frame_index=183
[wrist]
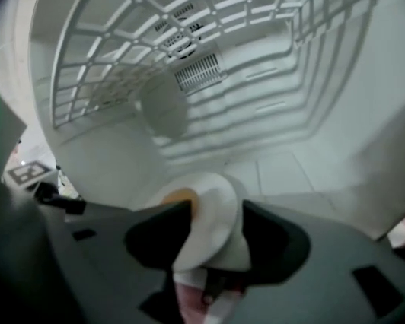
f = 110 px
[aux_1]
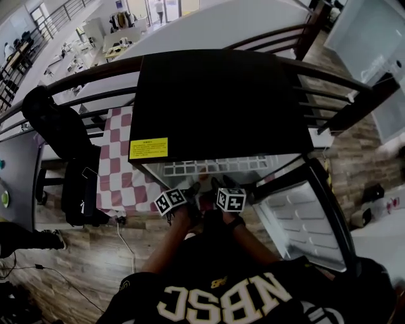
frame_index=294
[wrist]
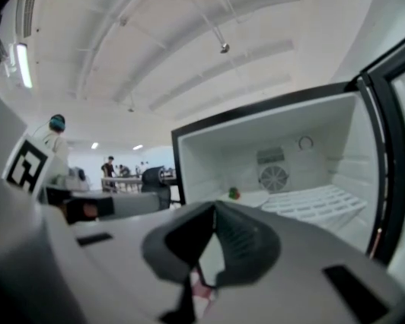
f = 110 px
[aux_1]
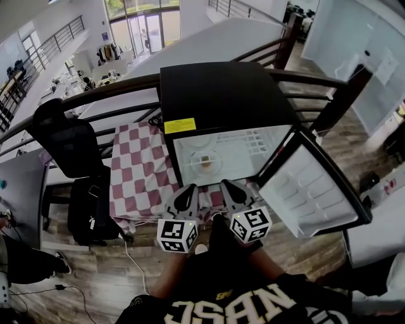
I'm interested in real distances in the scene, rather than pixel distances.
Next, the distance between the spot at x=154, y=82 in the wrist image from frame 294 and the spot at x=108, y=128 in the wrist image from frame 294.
2.220 m
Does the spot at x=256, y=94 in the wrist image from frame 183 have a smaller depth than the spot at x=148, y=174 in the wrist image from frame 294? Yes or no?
yes
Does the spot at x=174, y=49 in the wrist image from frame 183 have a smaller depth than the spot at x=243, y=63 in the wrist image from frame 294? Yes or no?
yes
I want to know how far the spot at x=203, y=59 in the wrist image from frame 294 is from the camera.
2.271 m
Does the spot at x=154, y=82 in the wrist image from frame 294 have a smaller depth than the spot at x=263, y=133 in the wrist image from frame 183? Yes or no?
no
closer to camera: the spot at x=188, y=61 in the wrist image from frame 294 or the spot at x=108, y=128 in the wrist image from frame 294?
the spot at x=188, y=61 in the wrist image from frame 294
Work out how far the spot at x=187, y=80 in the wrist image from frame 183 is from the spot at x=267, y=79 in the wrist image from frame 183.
0.143 m
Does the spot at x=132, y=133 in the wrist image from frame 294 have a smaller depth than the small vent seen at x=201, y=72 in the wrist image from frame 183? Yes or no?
no
